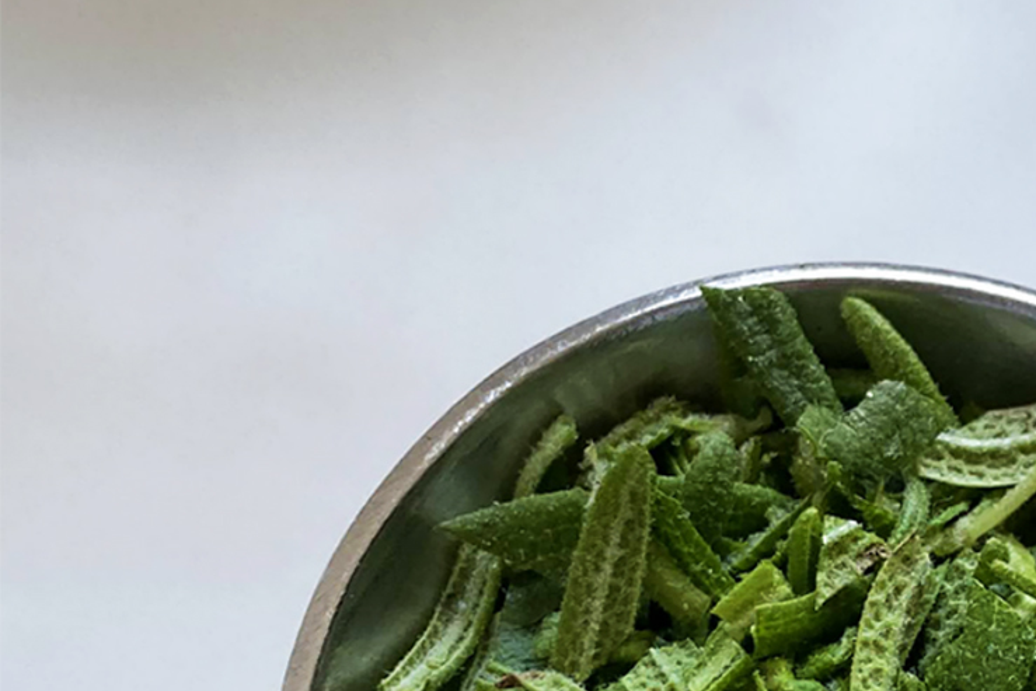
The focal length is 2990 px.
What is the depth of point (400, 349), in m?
0.158
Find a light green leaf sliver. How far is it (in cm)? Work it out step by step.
Location: (607, 565)
Endpoints: (578, 680), (638, 445)
Size in the image = sqrt((638 - 578)^2 + (680 - 445)^2) = 243 px
Real size: about 1.1 cm
Distance from the camera = focal length * real size / size in the image = 2990 * 1.1 / 243 = 13.5 cm
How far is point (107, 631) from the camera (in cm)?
15.9
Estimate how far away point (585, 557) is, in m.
0.133
